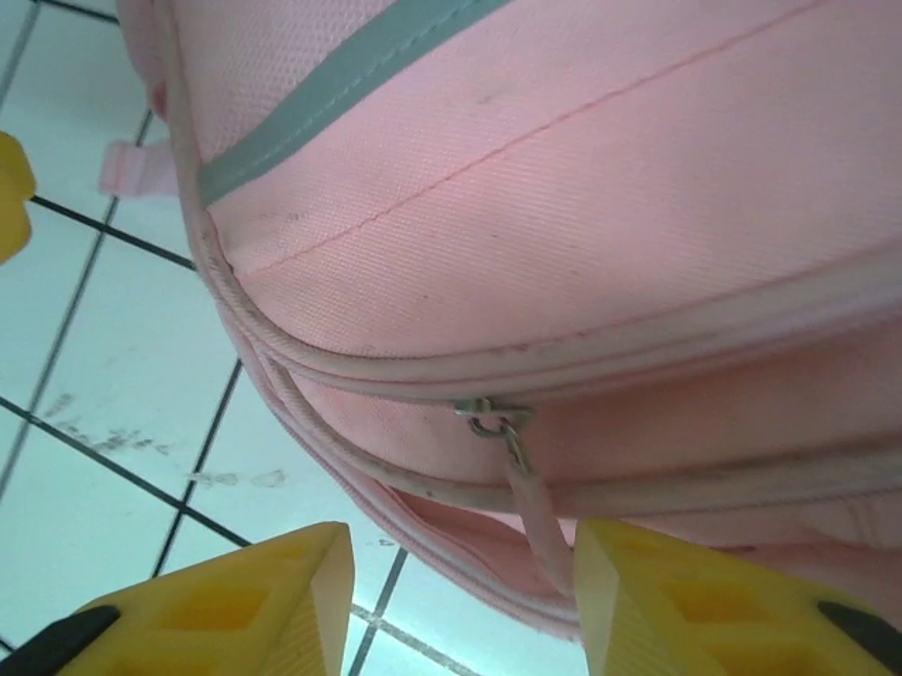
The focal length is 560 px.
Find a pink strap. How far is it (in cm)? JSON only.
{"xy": [136, 169], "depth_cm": 26.9}
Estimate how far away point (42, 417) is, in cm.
26.9
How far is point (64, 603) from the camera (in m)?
0.254
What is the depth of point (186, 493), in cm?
24.4
